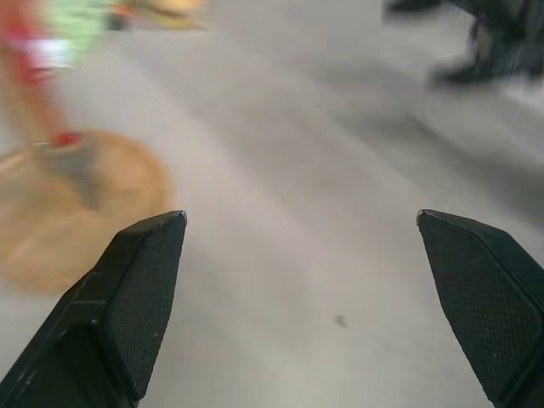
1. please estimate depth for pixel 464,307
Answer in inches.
~3.0 inches
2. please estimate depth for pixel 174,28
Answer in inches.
~15.8 inches
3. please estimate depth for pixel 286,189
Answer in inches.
~11.0 inches
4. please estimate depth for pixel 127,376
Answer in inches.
~2.5 inches
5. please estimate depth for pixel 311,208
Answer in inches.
~10.7 inches
